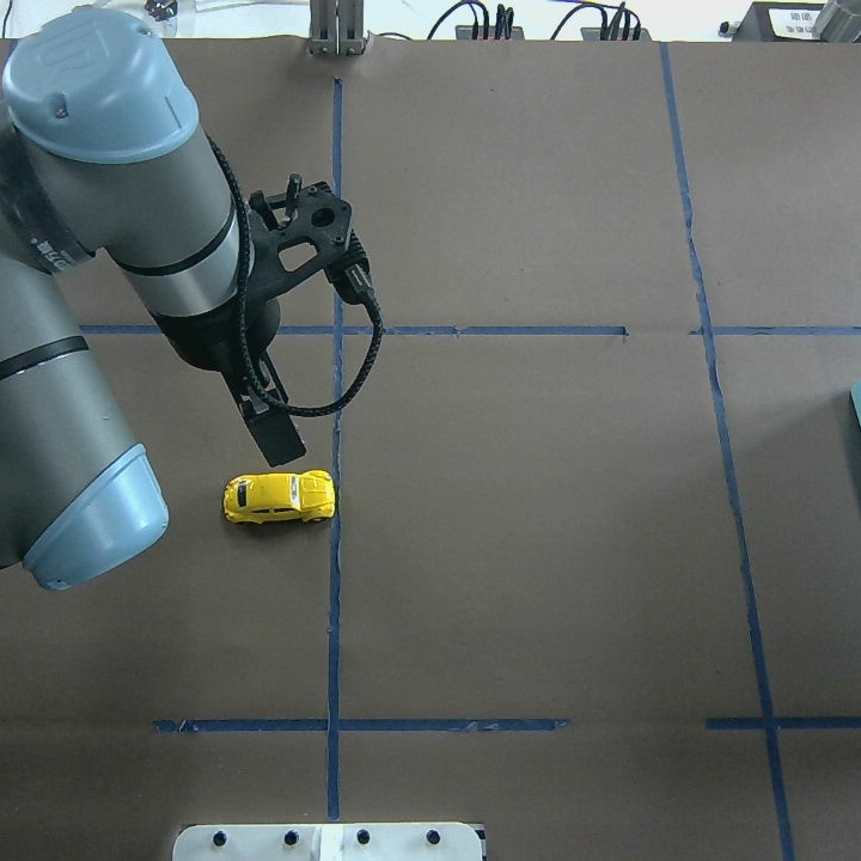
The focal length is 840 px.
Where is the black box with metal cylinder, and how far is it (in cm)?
(793, 20), 110.2 cm
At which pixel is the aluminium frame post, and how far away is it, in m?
(335, 28), 0.992 m
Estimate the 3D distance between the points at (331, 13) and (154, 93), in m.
0.693
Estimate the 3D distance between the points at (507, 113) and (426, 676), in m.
0.662
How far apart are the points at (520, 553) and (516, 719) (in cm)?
15.4
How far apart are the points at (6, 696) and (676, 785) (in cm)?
60.7
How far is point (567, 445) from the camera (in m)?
0.855
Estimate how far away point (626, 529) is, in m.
0.823
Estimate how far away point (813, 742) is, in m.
0.757
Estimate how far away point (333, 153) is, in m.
0.978
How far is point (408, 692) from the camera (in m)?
0.766
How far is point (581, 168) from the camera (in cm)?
97.8
